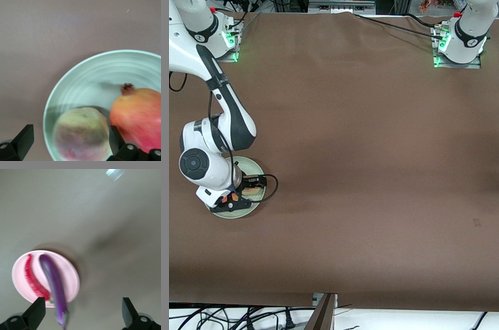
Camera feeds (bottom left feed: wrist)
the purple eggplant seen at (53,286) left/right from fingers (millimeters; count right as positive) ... -100
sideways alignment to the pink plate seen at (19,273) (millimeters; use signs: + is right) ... -215
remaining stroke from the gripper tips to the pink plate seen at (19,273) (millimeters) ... 232
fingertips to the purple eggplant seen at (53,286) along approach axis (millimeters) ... 197
